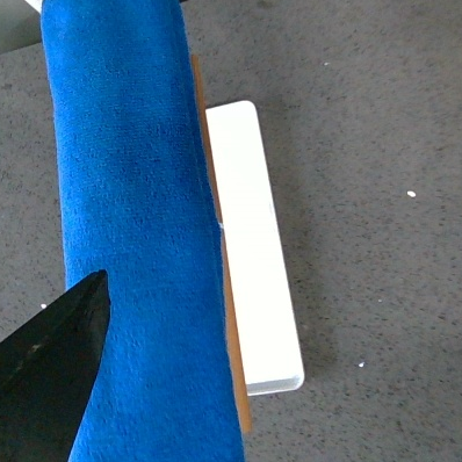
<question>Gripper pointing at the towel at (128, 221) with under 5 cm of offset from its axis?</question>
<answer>no</answer>
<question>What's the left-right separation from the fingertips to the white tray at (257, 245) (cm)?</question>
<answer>left 0.2 cm</answer>
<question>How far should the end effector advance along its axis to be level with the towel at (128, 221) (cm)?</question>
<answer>12.6 cm</answer>
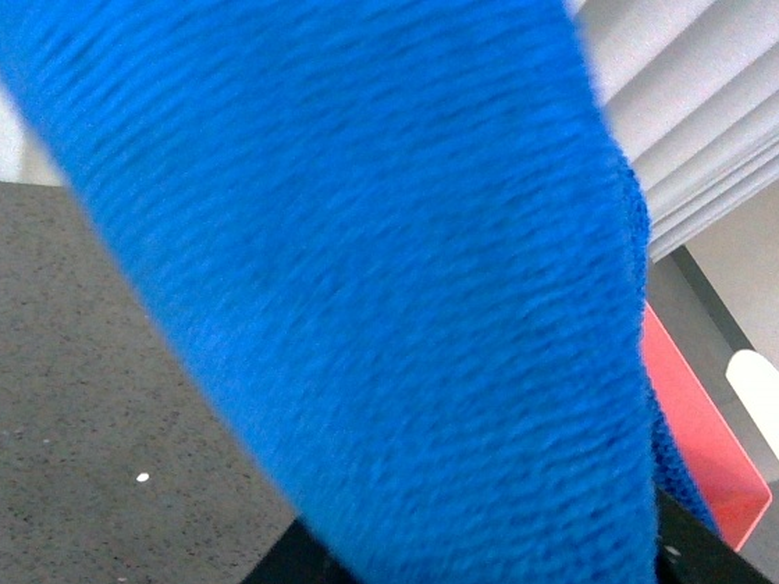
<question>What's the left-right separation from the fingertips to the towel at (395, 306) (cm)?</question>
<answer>left 1.2 cm</answer>
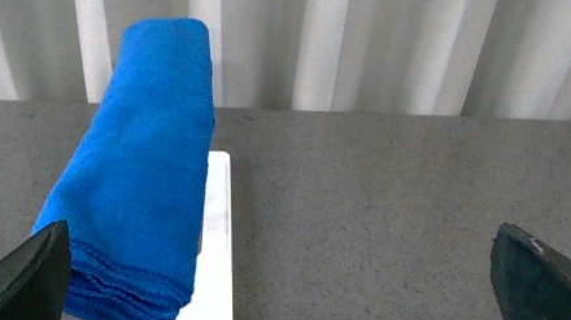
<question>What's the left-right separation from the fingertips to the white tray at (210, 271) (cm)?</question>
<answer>left 2.5 cm</answer>
